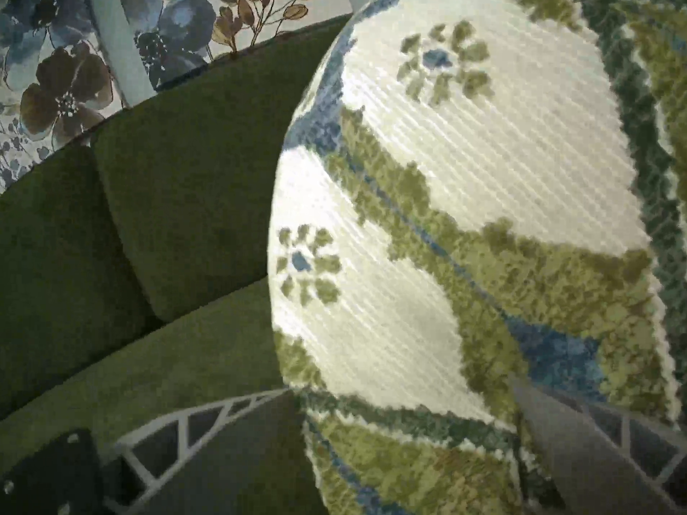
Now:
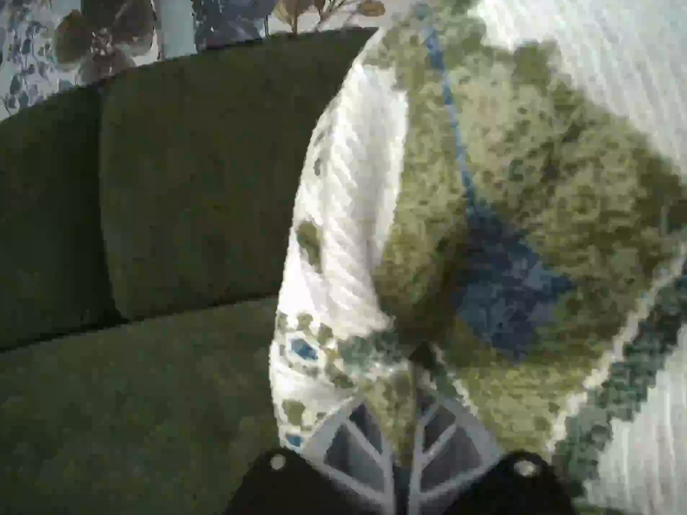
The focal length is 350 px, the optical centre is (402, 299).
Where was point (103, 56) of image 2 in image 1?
[71, 117]
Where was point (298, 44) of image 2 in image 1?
[243, 59]
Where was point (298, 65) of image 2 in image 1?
[251, 77]
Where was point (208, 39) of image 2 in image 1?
[162, 78]
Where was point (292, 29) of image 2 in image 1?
[232, 48]
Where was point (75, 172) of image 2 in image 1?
[89, 212]
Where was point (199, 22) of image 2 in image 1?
[149, 65]
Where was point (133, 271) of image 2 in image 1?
[163, 277]
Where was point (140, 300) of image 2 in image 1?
[175, 299]
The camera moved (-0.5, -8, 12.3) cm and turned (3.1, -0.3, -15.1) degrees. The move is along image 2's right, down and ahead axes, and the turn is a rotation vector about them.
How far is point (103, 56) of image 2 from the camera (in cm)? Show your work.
Same point in image 1: (71, 117)
Lens distortion: too large to triangulate
Estimated depth: about 68.2 cm
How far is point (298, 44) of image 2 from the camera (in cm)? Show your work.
Same point in image 1: (243, 59)
Lens distortion: too large to triangulate
Estimated depth: about 54.2 cm
